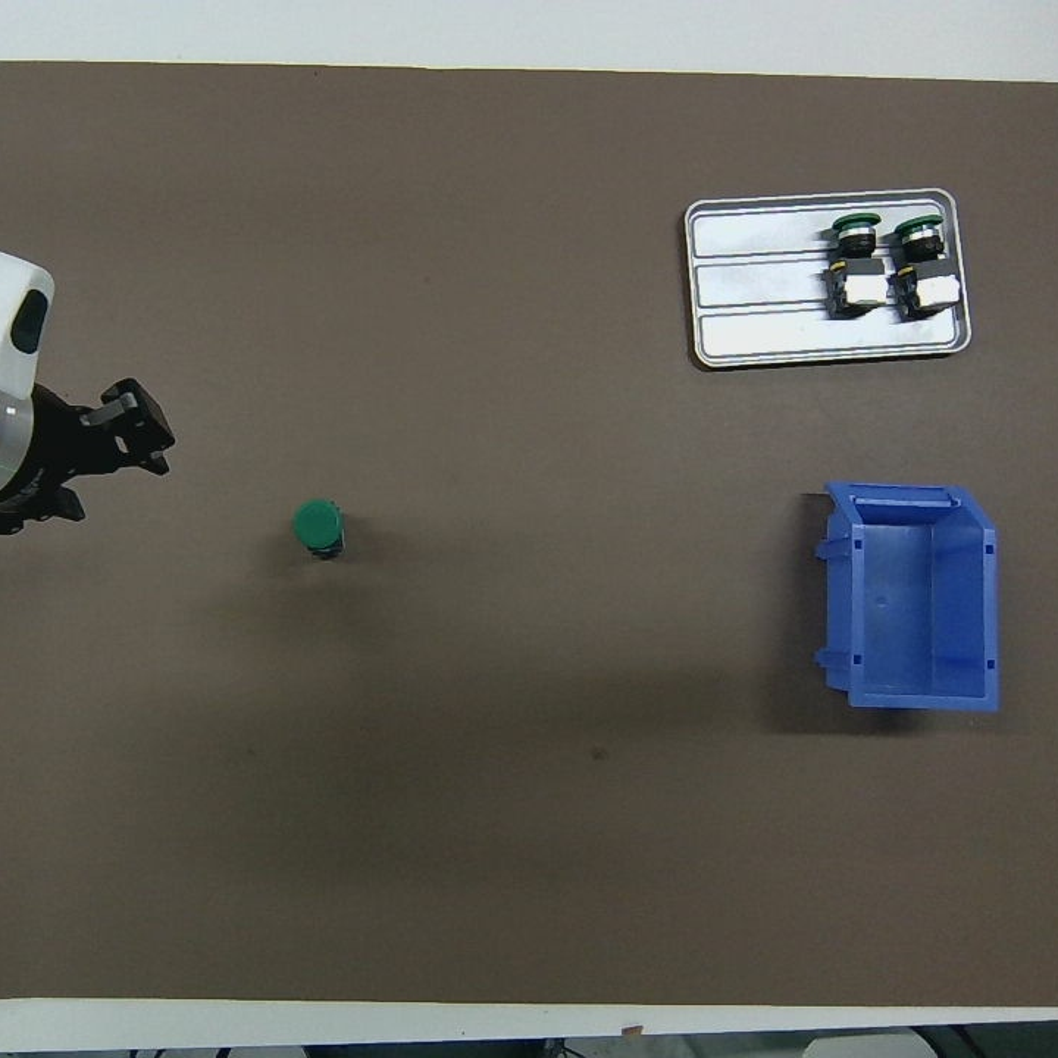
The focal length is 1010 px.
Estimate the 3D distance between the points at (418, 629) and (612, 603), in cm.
16.5
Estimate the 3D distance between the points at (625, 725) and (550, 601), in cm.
12.0
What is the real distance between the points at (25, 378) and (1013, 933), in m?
0.858
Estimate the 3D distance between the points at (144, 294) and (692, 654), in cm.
56.2
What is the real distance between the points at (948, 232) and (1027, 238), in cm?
7.5
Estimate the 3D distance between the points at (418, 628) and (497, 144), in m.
0.428
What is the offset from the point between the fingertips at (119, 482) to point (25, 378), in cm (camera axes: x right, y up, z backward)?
1.3, 4.1, 19.4
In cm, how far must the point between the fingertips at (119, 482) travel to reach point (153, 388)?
20.8
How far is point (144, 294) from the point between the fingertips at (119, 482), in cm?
26.6
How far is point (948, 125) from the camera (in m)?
0.884
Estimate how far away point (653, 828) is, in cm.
83.7
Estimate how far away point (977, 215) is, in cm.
88.1
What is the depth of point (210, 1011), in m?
0.815
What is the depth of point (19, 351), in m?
0.471
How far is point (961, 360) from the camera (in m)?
0.866
